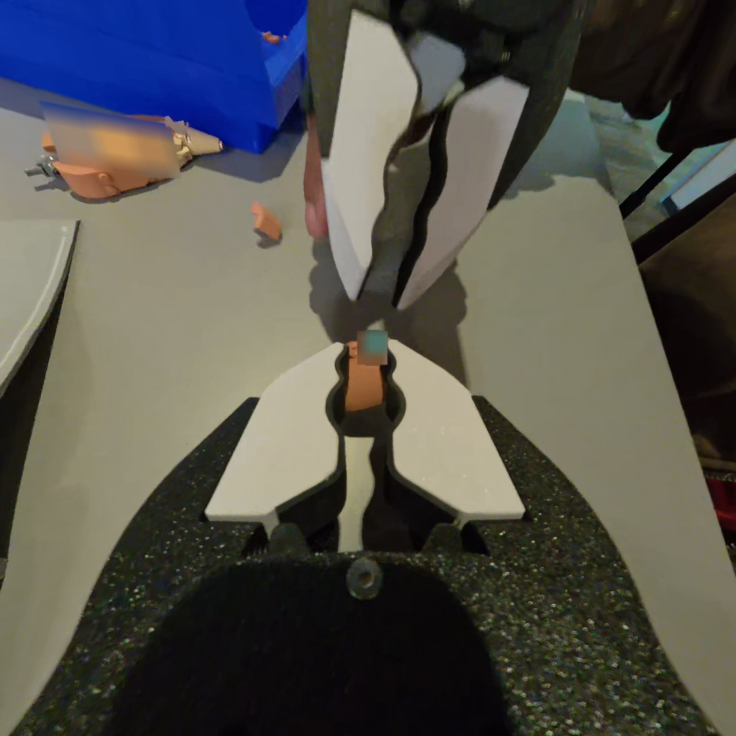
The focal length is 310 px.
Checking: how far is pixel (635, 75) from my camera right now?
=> I'd say 22.8 centimeters.
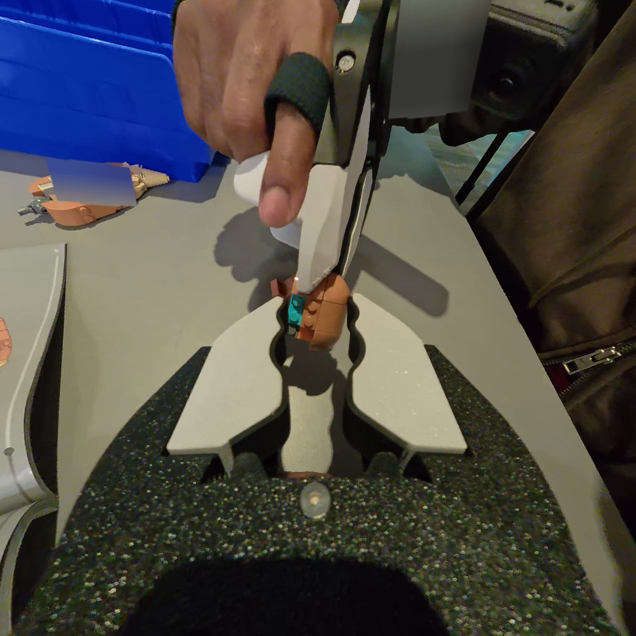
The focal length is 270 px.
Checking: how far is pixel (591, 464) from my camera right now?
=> I'd say 18.7 centimeters.
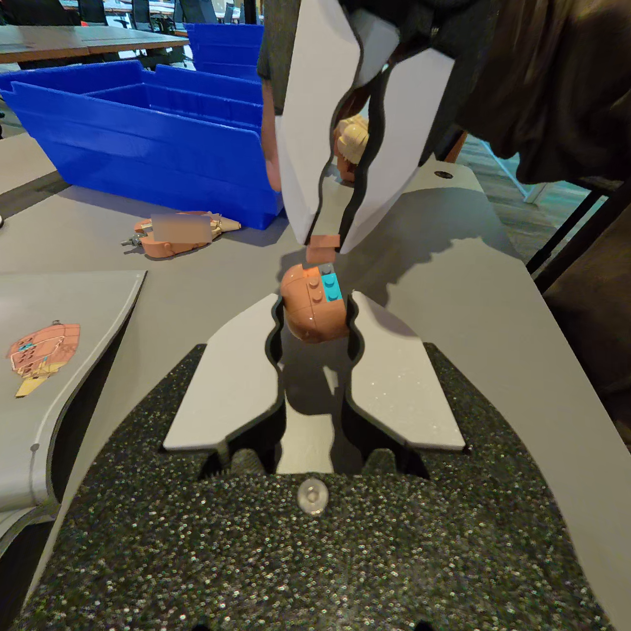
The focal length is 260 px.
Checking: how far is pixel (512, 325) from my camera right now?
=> I'd say 24.8 centimeters.
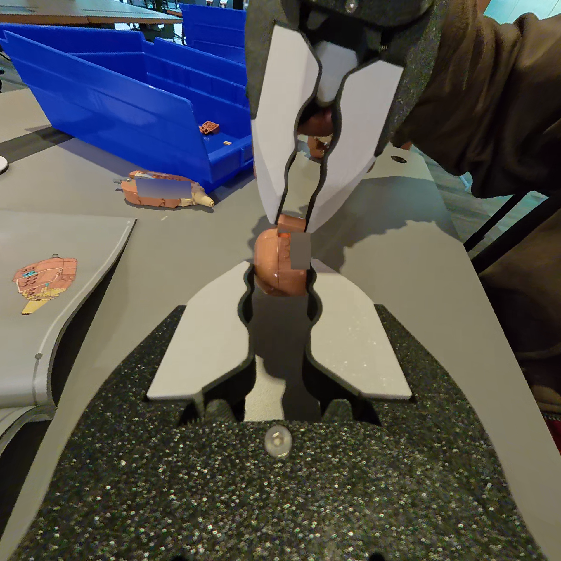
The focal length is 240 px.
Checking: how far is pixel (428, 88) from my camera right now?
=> I'd say 21.6 centimeters.
